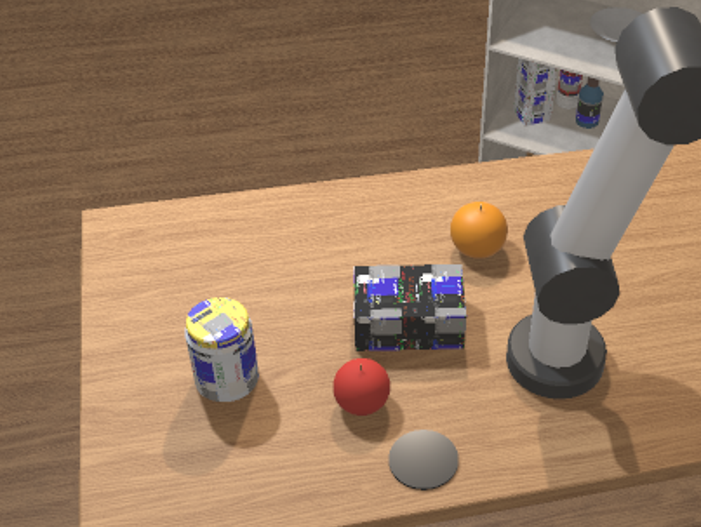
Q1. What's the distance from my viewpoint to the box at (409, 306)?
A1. 1.45 m

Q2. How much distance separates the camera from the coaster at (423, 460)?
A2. 1.36 m

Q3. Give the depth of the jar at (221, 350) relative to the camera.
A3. 1.36 m

